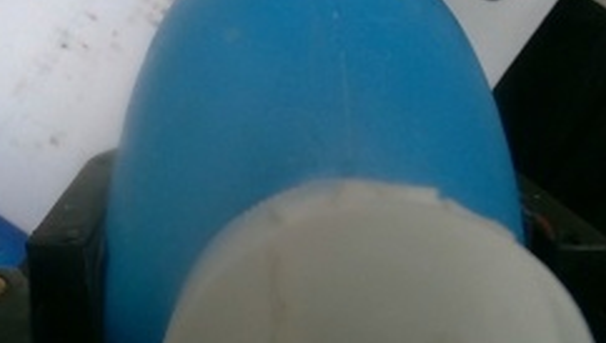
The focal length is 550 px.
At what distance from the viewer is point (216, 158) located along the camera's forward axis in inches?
3.13

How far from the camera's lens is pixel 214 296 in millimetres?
64

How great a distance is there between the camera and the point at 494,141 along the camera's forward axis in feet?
0.304

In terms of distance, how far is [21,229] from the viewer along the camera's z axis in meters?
0.419

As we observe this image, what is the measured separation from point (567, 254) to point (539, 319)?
3.2cm

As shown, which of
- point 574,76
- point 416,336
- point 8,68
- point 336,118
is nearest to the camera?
point 416,336

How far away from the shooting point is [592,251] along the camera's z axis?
9.1cm

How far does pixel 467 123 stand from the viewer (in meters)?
0.089

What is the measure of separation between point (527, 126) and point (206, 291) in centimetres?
55.6

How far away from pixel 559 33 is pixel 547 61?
0.097ft

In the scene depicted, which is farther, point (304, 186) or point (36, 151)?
point (36, 151)

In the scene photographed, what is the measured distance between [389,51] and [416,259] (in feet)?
0.126

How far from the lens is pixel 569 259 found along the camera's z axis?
0.298ft

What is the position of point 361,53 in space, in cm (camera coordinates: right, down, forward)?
(0.9, -1.9, 8.6)

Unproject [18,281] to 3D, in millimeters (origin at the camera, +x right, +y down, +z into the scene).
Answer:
(-43, 17, 79)

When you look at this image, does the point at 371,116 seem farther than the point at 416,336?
Yes

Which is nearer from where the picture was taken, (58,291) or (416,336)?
(416,336)

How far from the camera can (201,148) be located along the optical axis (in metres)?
0.081

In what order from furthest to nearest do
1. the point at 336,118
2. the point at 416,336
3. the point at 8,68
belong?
1. the point at 8,68
2. the point at 336,118
3. the point at 416,336

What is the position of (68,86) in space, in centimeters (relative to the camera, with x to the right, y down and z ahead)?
(-18.6, -6.8, 41.2)

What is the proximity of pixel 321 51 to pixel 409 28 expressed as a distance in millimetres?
17

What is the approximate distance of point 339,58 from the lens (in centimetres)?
8.5

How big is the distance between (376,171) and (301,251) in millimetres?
18
